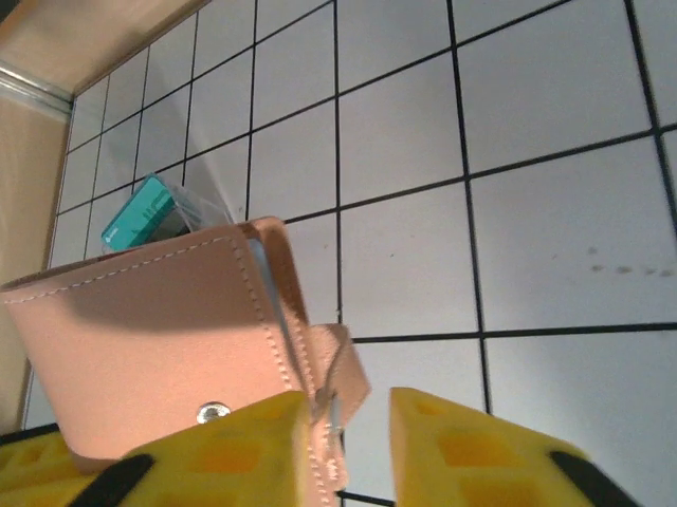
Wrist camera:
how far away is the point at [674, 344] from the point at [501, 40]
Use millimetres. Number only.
206
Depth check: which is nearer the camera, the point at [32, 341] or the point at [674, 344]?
point at [32, 341]
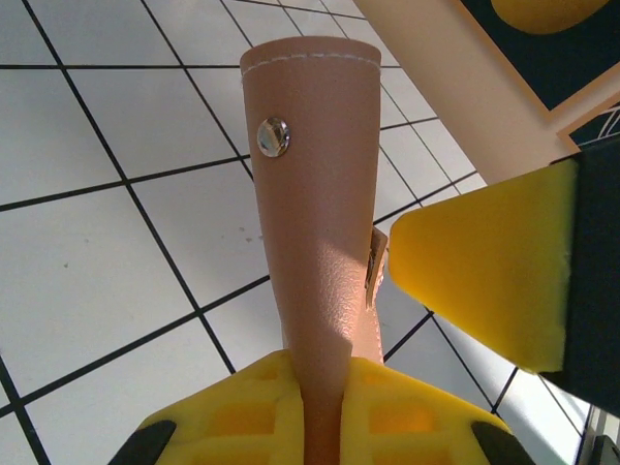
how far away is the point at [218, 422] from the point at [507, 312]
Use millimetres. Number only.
51
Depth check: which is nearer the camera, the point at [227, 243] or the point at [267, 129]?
point at [267, 129]
